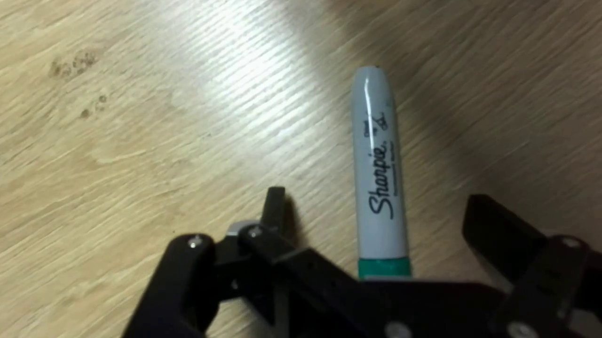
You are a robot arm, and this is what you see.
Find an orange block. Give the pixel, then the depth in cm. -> I can't see the orange block here.
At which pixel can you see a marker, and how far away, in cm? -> column 377, row 178, 16 centimetres
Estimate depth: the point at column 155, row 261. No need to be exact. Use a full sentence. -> The estimated depth of the point at column 155, row 261 from the camera is 18 centimetres.
